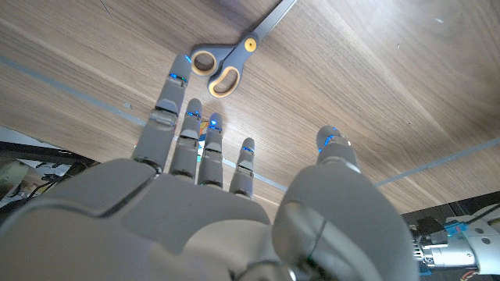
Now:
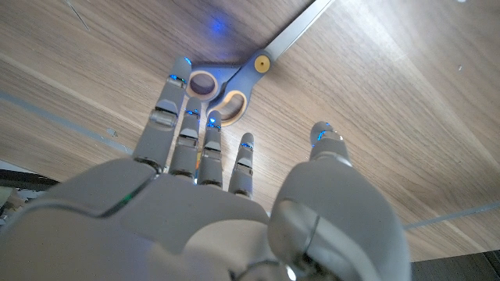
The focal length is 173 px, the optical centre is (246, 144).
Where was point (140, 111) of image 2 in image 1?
[152, 86]
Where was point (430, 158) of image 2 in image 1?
[387, 120]
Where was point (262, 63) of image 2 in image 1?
[250, 44]
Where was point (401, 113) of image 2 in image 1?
[360, 83]
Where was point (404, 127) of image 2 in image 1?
[364, 95]
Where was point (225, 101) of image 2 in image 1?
[222, 75]
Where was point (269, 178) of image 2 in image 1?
[261, 143]
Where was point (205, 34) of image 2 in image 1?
[205, 21]
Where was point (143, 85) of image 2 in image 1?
[155, 63]
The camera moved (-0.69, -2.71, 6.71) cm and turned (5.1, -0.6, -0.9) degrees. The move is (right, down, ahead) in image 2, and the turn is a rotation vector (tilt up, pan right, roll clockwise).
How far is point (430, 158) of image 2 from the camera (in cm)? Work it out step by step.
Match in image 1: (387, 120)
Lens distortion: small
Corrected for the turn = (387, 120) rotated by (-5.1, 0.6, 0.9) degrees = (389, 138)
Disparity in x = 389 − 430 = -41 px
Pixels from centre = 389 − 246 = 143 px
Depth = (focal length × move right − pixels from centre × move ahead) / disparity = (173 × (-0.69) − 143 × 6.71) / (-41) = (-119.37 − 959.53) / (-41) = -1078.9 / (-41) = 26.3 cm
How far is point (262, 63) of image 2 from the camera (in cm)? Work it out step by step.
Match in image 1: (250, 44)
Lens distortion: small, but non-square pixels can throw off triangulation
Estimated depth ≈ 19.3 cm
